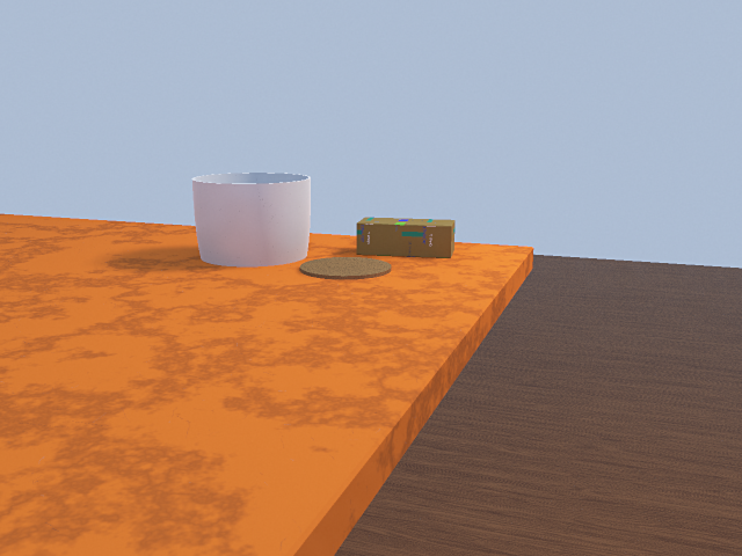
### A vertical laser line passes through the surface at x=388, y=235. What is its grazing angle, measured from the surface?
0°

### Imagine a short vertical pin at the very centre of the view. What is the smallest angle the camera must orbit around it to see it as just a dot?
77°

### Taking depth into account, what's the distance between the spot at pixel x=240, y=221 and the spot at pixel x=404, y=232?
19.0 cm

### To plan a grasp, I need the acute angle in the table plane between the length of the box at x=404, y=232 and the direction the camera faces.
79°

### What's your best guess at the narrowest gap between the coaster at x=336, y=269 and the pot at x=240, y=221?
2.0 cm

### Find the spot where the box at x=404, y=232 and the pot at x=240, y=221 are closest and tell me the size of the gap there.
5.4 cm

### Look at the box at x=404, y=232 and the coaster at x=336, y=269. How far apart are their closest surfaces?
3.2 cm

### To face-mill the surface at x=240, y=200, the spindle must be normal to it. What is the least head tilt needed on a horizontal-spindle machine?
1°

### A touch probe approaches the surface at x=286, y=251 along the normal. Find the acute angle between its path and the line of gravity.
83°

